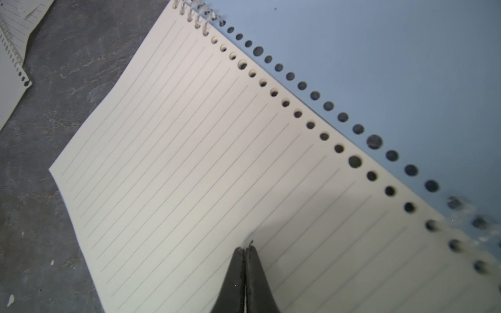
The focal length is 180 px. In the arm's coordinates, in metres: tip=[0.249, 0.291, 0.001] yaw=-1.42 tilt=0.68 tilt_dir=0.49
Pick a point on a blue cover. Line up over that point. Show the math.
Blue cover: at (402, 62)
Where the gripper would land: (246, 255)
Offset right in the picture ≈ 0.079 m
Offset up in the picture ≈ 0.090 m
Picture right, in the arm's axes = (cos(yaw), sin(yaw)) = (cos(-1.42), sin(-1.42)) = (0.150, -0.989)
Picture up, in the arm's axes = (-sin(yaw), cos(yaw)) = (0.989, 0.150)
Move = offset right · picture right + offset up · picture up = 0.079 · (0.150, -0.989) + 0.090 · (0.989, 0.150) = (0.101, -0.065) m
Goal = tip + move = (0.249, 0.291) + (0.101, -0.065) = (0.350, 0.226) m
Length of the move = √(0.101² + (-0.065)²) = 0.120 m
Already lined up (within 0.02 m)? 0.120 ≥ 0.02, so no
